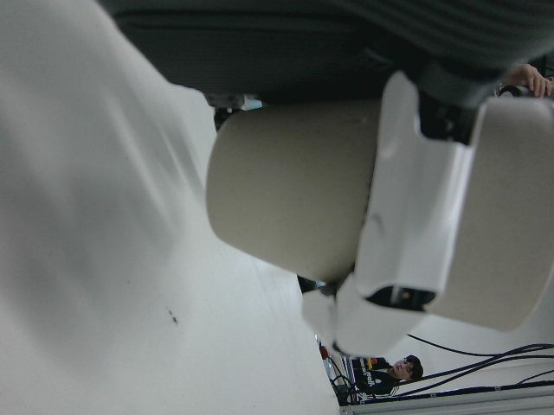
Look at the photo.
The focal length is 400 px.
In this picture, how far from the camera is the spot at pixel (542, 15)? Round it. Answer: 0.06 m
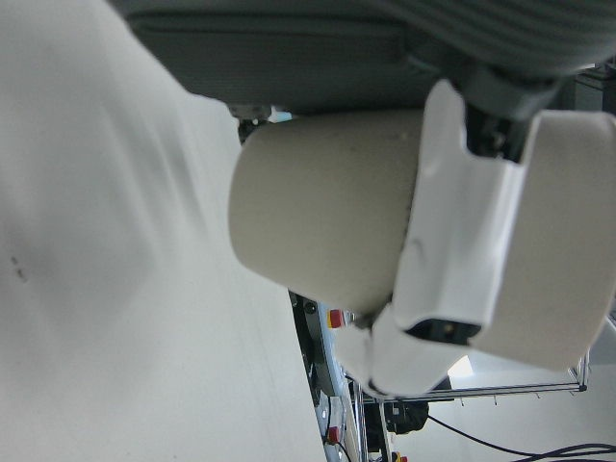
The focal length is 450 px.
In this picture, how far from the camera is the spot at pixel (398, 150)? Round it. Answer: 0.10 m
